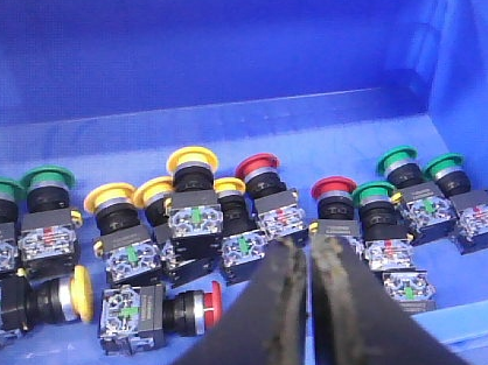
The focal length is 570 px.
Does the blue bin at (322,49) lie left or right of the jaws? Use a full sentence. To reach the blue bin at (322,49), the hand has to go right.
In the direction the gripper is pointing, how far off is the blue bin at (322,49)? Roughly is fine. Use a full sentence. Ignoring sideways offset, the blue bin at (322,49) is ahead of the fingertips along the approach axis by 42 cm.
